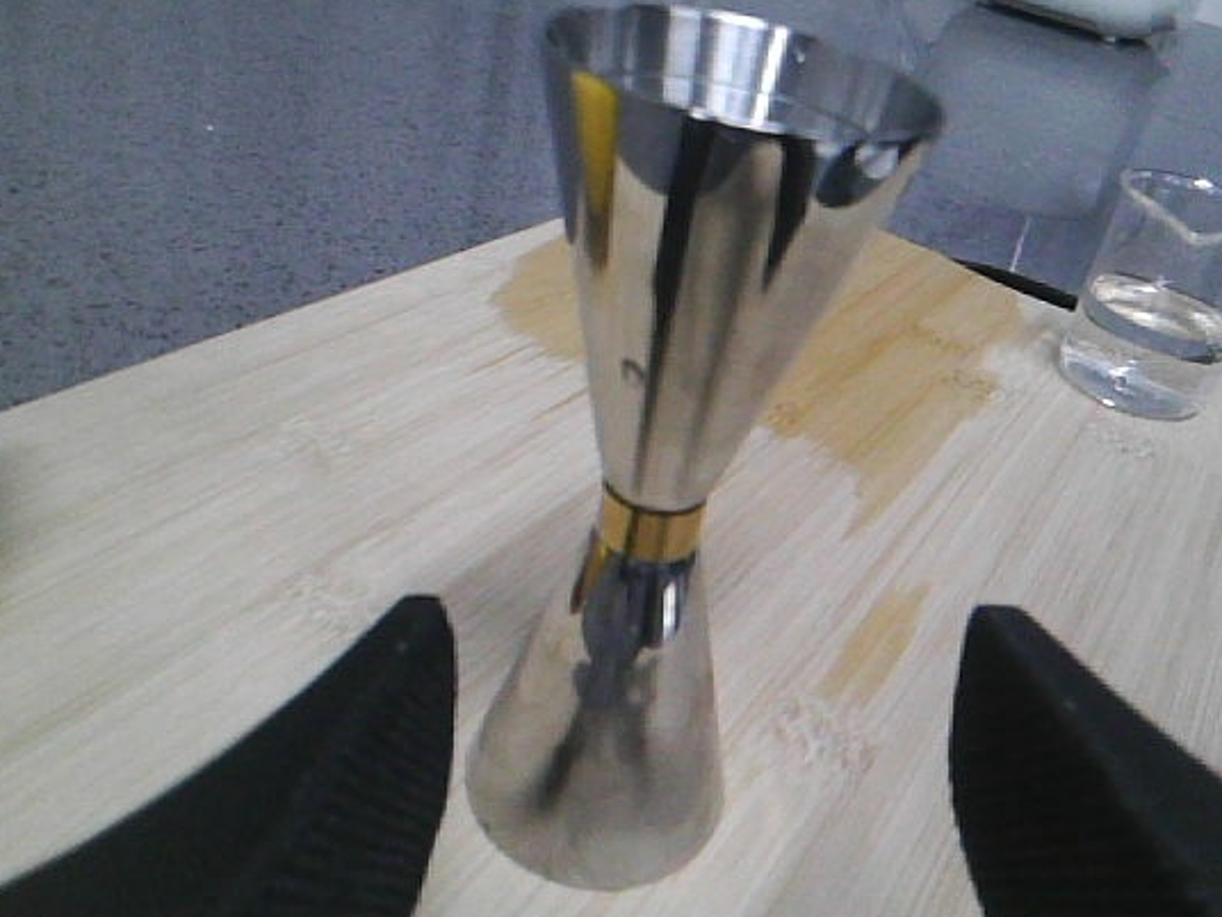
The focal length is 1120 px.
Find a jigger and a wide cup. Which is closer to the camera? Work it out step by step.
Jigger: at (737, 153), depth ≈ 11.2 cm
Wide cup: at (1193, 245), depth ≈ 30.7 cm
Depths: 11.2 < 30.7
Answer: jigger
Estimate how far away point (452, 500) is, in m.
0.23
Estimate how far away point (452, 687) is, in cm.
11.0
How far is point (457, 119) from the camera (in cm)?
49.3
